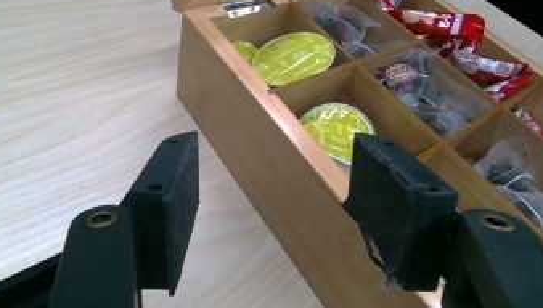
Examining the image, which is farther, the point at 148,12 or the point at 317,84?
the point at 148,12

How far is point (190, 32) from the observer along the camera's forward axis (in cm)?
21.0

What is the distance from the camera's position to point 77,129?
225 mm

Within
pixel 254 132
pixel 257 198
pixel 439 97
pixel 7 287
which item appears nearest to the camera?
pixel 7 287

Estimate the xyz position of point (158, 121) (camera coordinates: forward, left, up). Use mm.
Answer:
(246, 82, 24)

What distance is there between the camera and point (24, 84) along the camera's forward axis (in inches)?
9.20

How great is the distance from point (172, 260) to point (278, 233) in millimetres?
142

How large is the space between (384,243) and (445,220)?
0.016m

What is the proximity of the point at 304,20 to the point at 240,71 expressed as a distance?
0.263 ft

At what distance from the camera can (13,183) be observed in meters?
0.193

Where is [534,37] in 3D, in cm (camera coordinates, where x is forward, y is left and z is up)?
(48.2, -34.8, 15.5)

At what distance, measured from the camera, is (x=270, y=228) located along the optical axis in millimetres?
218

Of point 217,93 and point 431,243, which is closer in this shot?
point 431,243

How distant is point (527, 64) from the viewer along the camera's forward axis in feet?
0.887

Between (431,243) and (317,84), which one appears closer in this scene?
(431,243)

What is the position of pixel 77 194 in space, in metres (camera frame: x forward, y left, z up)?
(0.200, 0.115, -0.024)

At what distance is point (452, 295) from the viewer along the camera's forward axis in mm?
73

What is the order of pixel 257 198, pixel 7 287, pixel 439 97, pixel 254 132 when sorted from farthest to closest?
pixel 439 97, pixel 257 198, pixel 254 132, pixel 7 287

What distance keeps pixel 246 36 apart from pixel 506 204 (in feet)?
0.592

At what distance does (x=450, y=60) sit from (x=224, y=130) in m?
0.172

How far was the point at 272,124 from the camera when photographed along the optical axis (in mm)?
176

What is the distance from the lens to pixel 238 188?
0.758ft

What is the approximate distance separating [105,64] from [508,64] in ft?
1.000
